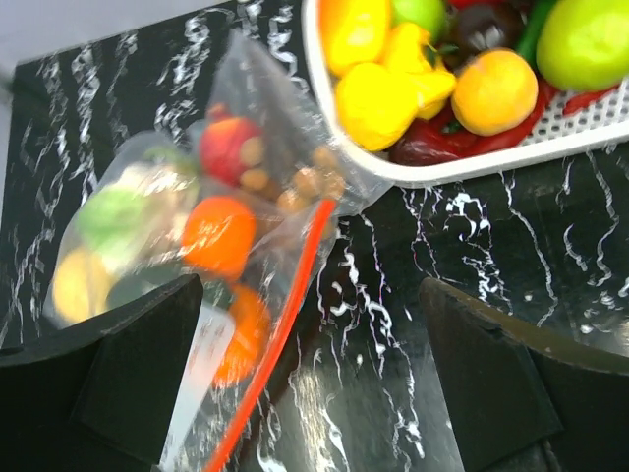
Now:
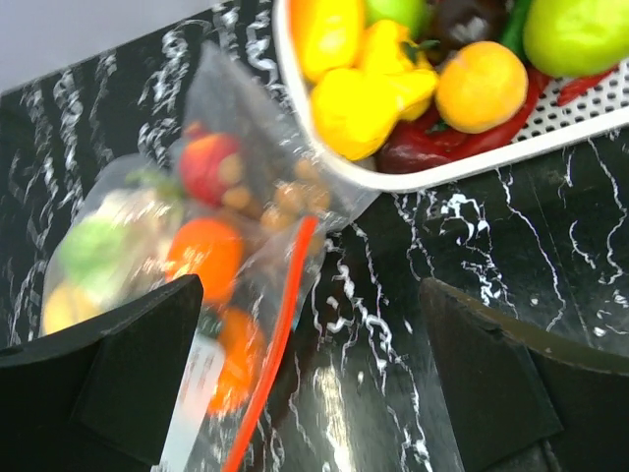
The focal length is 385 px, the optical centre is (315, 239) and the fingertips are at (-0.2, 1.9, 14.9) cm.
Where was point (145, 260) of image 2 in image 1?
[162, 231]
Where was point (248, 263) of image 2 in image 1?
[262, 241]
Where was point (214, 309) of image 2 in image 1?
[228, 282]
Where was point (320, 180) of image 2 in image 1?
[338, 166]
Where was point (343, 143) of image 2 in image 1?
[364, 132]
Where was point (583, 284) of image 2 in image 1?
[573, 285]
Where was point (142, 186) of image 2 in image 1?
[162, 161]
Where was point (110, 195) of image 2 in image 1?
[132, 166]
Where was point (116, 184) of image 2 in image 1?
[137, 157]
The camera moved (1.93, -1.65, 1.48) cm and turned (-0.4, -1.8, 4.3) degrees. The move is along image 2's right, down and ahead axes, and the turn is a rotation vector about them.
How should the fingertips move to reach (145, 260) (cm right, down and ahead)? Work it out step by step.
Same point in image 1: (162, 231)
Lens distortion: small
With the camera's turn undone = (162, 231) rotated by (0.4, 1.8, -4.3) degrees = (176, 239)
Parallax in x = 176 - 145 = 31 px
Pixels from centre = 176 - 315 = -139 px
Depth = (focal length · move right - pixels from centre · move ahead) / parallax = (385 · 1.93 - (-139) · 1.48) / 31 = (743.05 - (-205.72)) / 31 = 948.77 / 31 = 30.6 cm
Right of the camera = (x - centre x) · depth / focal length = (145 - 315) · 30.6 / 385 = -13.5 cm
Down from the camera = (y - centre y) · depth / focal length = (260 - 239) · 30.6 / 385 = 1.7 cm
From the fingertips = (right, down, depth) - fingertips = (-13.5, 1.7, 30.6) - (-0.2, 1.9, 14.9) = (-13.3, -0.2, 15.7) cm
Between the fingers? no
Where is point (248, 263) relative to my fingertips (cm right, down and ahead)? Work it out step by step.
Same point in image 1: (262, 241)
Lens distortion: small
With the camera's turn undone = (262, 241) rotated by (0.4, 1.8, -4.3) degrees = (274, 242)
Parallax in x = 274 - 248 = 26 px
Pixels from centre = 274 - 315 = -41 px
Depth = (focal length · move right - pixels from centre · move ahead) / parallax = (385 · 1.93 - (-41) · 1.48) / 26 = (743.05 - (-60.68)) / 26 = 803.73 / 26 = 30.9 cm
Right of the camera = (x - centre x) · depth / focal length = (248 - 315) · 30.9 / 385 = -5.4 cm
Down from the camera = (y - centre y) · depth / focal length = (263 - 239) · 30.9 / 385 = 1.9 cm
From the fingertips = (right, down, depth) - fingertips = (-5.4, 1.9, 30.9) - (-0.2, 1.9, 14.9) = (-5.2, 0.0, 16.0) cm
Between the fingers? no
